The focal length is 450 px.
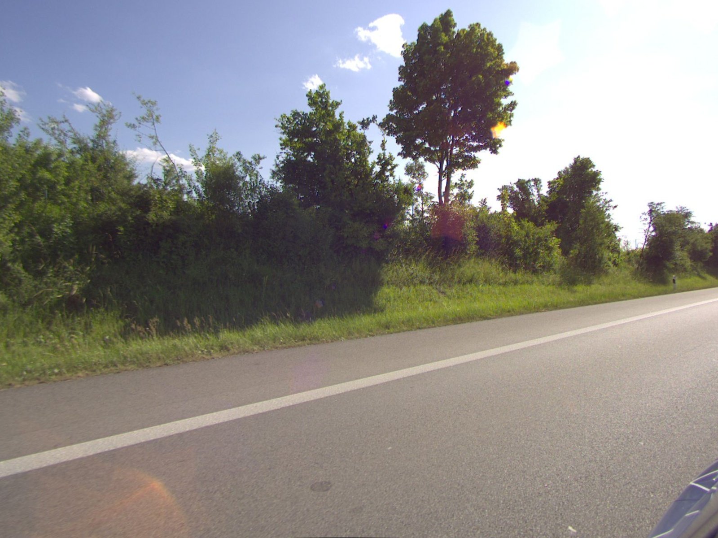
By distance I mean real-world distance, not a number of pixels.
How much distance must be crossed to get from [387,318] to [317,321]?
1818mm

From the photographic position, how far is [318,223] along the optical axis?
14.1 metres

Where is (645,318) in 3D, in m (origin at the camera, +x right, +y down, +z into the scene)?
(8.05, 1.33, 12.77)

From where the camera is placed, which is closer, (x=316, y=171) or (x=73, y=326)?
(x=73, y=326)

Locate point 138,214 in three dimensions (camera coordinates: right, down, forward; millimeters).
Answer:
(-5267, -1271, 10506)

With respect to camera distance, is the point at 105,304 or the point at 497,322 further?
the point at 497,322

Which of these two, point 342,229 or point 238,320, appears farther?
point 342,229

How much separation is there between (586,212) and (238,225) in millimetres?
26034

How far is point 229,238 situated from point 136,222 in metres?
2.84

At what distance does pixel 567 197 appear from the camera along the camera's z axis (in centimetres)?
3561

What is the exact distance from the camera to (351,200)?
1600 centimetres

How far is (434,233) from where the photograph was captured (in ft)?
62.7

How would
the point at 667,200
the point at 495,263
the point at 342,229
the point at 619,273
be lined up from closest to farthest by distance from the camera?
1. the point at 342,229
2. the point at 495,263
3. the point at 619,273
4. the point at 667,200

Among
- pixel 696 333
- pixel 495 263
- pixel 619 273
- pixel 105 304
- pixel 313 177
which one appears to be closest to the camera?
pixel 105 304

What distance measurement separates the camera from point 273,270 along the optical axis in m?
12.8

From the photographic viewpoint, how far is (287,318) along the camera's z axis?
35.3 ft

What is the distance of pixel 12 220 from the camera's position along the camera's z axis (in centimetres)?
917

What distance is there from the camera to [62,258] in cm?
941

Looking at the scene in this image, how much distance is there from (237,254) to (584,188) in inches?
1307

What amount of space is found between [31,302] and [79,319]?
3.32ft

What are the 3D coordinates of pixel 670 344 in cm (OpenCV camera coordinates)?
(594, 139, 869)

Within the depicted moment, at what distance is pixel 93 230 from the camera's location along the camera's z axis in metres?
10.3

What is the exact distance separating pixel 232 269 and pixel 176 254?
143 centimetres
